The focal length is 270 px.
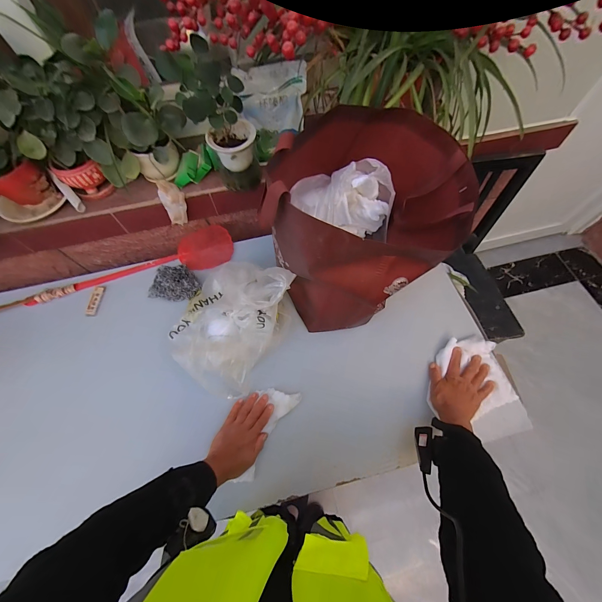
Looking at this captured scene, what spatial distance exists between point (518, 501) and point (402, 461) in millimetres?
1162

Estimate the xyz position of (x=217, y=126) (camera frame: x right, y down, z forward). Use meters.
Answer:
(-0.168, -0.351, 0.532)

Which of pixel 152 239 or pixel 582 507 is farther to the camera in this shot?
pixel 582 507

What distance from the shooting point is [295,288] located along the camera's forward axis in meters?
0.57

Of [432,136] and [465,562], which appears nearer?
[465,562]

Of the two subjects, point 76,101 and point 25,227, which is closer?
point 76,101

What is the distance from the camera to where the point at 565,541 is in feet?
3.62

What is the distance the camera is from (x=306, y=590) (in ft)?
0.75

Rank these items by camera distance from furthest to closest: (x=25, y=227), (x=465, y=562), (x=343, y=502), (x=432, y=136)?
(x=343, y=502)
(x=25, y=227)
(x=432, y=136)
(x=465, y=562)

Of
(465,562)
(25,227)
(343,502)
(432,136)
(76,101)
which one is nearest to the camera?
(465,562)

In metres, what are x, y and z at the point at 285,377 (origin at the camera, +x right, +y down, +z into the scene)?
(-0.034, 0.172, 0.595)

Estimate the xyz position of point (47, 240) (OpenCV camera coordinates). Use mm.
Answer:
(-650, -155, 679)

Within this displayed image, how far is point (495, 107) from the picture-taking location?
0.62 m

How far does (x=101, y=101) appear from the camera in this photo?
503mm

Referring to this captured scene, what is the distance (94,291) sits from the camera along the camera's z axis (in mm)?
679

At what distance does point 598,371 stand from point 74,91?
219.4 cm

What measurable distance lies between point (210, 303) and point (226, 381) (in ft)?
0.55

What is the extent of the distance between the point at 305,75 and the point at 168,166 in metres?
0.39

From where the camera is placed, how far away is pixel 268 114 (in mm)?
653

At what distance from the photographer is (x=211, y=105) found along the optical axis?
502mm

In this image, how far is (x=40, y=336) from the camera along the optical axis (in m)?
0.72

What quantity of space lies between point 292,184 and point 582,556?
70.86 inches

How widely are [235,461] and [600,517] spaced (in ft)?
5.37
